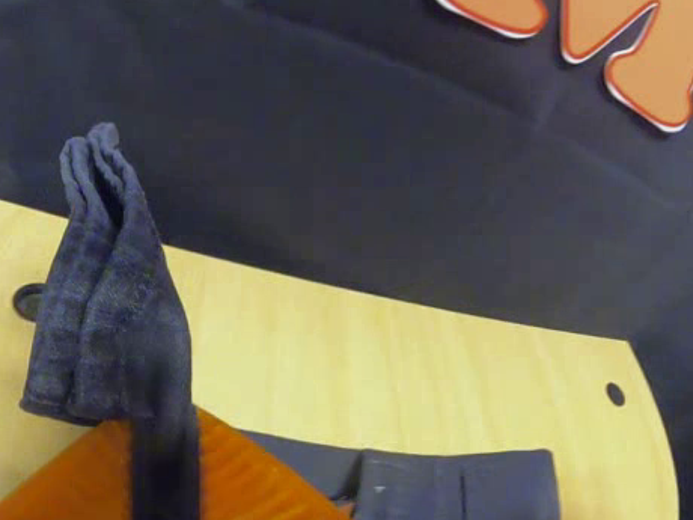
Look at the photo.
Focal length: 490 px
Seen from the camera, which is farther off, the point at [273, 151] or the wooden table located at [410, 357]?
Answer: wooden table located at [410, 357]
How far away from the viewer does the point at [308, 178] sit in centimeters? Number only.
Answer: 56.9
If I'm looking through this camera, how far away is the point at [401, 511] in centimeters? Number only.
Answer: 43.7
camera to the point at [33, 502] distance pls
Give it in centimeters. Number only.
Answer: 7.7
How far is the point at [484, 416] from me, looking through this camera in centimeters? Number only.
Answer: 61.4
What's the range from the camera to the point at [357, 309] in centimeters? Number only.
Answer: 68.2
What's the spatial distance between the point at [273, 151] and the wooden table located at [410, 357] in centimeters? Number only.
Answer: 35.5
Estimate depth: the point at [348, 23]. Give it in centimeters. Number only.
Answer: 42.6
